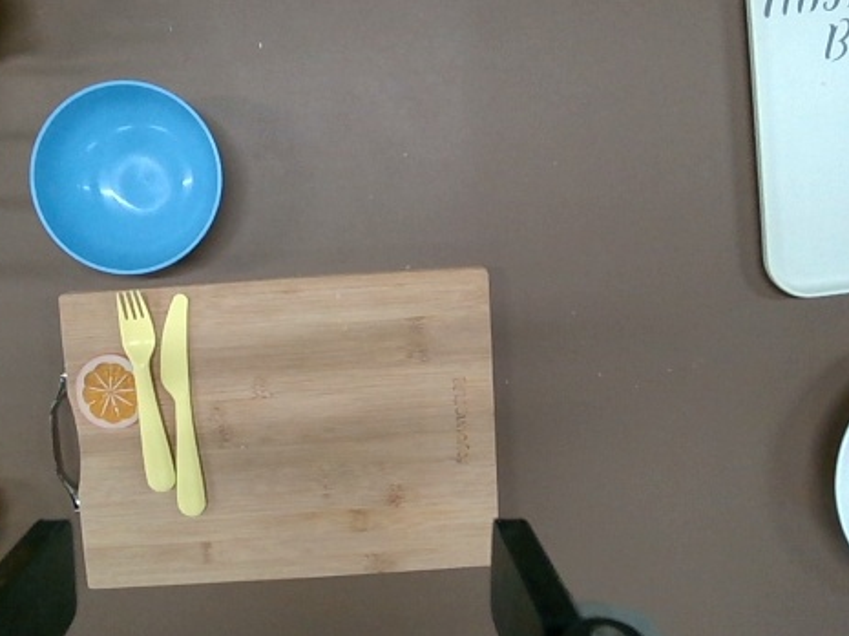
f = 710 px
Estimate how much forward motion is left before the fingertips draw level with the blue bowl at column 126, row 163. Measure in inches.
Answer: approximately 14.9 in
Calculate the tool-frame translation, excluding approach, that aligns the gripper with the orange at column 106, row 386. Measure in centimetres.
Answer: 16.1 cm left and 6.2 cm down
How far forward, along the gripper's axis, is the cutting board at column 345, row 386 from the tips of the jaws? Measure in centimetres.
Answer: approximately 37.8 cm
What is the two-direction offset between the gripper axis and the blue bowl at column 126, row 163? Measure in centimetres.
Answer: 14.2 cm left and 10.8 cm up
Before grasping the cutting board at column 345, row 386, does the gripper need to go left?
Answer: nope
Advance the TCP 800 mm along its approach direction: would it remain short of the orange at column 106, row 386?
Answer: nope
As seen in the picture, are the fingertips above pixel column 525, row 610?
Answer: yep
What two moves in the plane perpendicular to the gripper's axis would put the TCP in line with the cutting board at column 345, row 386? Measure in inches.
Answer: 0.9 in right and 2.5 in down
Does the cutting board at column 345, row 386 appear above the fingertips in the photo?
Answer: yep
